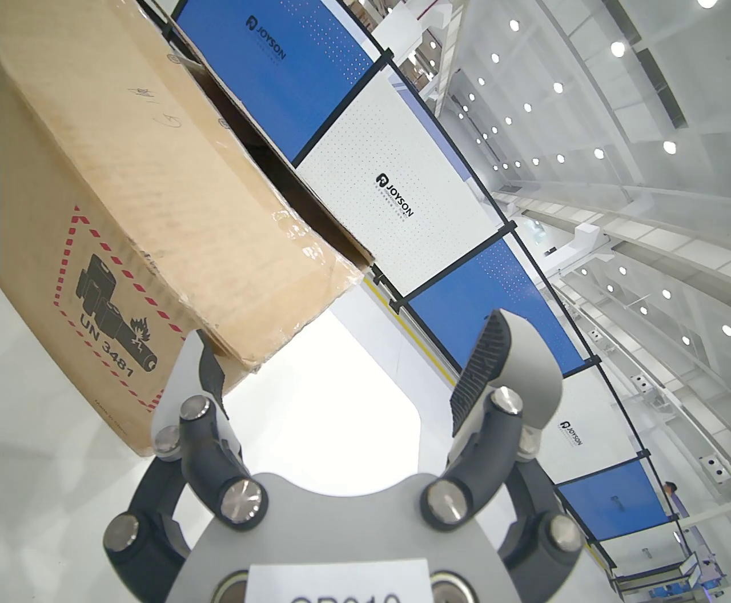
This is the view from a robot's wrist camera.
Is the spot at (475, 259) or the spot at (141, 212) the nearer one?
spot at (141, 212)
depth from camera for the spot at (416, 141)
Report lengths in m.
2.08
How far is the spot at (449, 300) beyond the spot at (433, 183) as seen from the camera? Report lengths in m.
0.38
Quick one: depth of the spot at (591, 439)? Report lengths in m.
2.78
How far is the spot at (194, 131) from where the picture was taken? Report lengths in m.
0.18
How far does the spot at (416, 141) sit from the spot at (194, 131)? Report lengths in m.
2.28
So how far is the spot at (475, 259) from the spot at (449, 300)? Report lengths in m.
0.44
